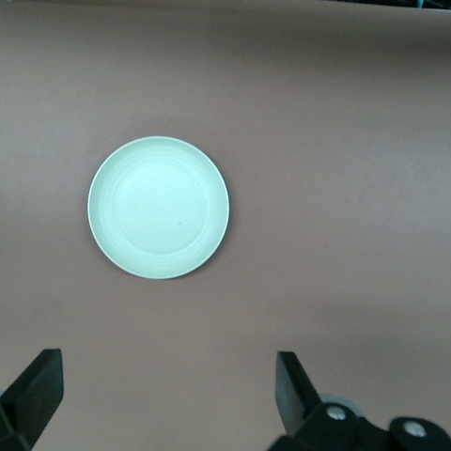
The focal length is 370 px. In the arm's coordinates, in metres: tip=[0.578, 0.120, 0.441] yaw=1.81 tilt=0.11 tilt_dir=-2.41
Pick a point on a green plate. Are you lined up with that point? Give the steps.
Green plate: pixel (158, 208)
Where the gripper would land: (201, 258)
Error right in the image ≈ -0.071 m
Error up in the image ≈ 0.083 m
Image right, in the arm's axes = (cos(yaw), sin(yaw)) = (cos(1.81), sin(1.81)) = (-0.237, 0.972)
Image up, in the arm's axes = (-sin(yaw), cos(yaw)) = (-0.972, -0.237)
Move = error right × image right + error up × image up = -0.071 × (-0.237, 0.972) + 0.083 × (-0.972, -0.237) = (-0.064, -0.089) m
Goal = tip + move = (0.578, 0.120) + (-0.064, -0.089) = (0.514, 0.031) m
Length of the move = √((-0.064)² + (-0.089)²) = 0.110 m
Lined up (within 0.02 m)? 0.110 ≥ 0.02, so no
